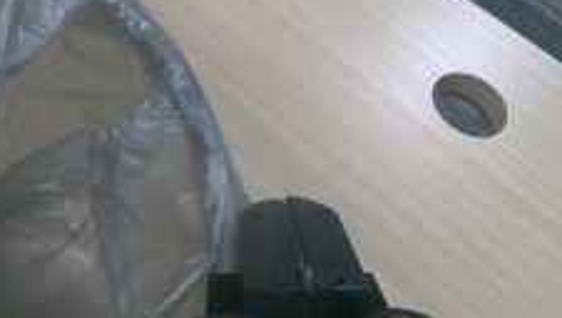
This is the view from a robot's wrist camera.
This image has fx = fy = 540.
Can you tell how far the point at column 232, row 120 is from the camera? 0.311 m
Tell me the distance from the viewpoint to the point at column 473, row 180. 0.329 m
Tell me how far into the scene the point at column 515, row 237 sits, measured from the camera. 0.315 m
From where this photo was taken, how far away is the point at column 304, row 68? 0.344 m
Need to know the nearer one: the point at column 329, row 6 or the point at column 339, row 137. the point at column 339, row 137
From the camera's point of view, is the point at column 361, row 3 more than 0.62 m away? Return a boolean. false
